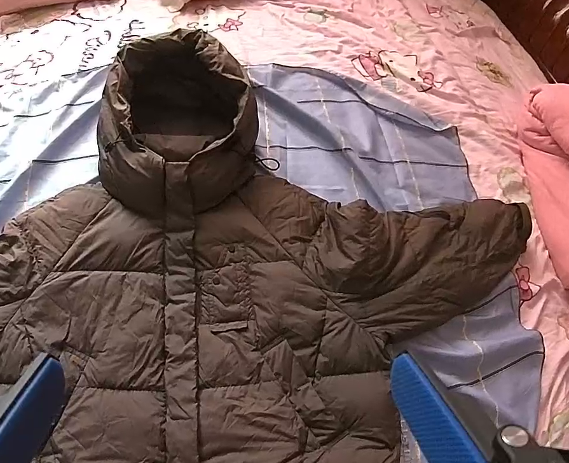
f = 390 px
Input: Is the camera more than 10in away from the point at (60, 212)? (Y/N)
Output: Y
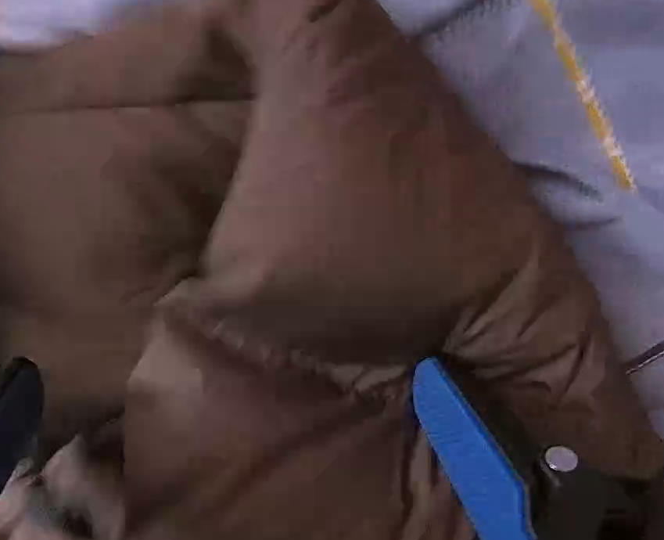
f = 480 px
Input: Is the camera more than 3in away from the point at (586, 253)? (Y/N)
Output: Y
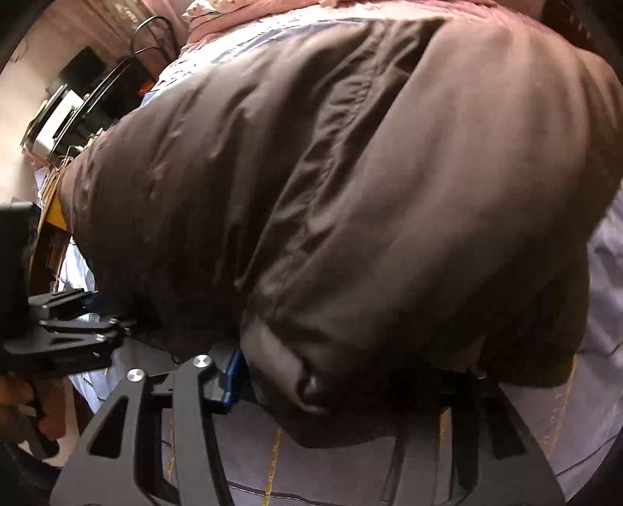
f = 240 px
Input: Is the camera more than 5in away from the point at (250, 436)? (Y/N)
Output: Y
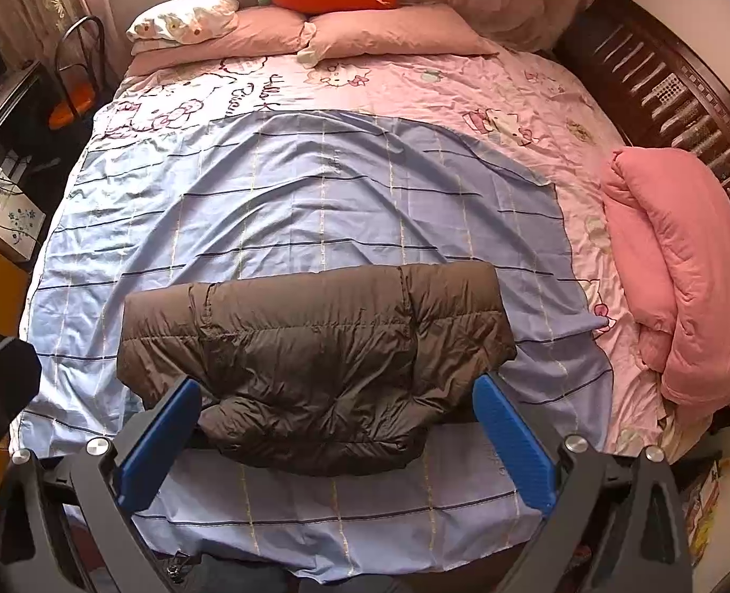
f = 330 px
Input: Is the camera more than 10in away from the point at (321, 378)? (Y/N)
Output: Y
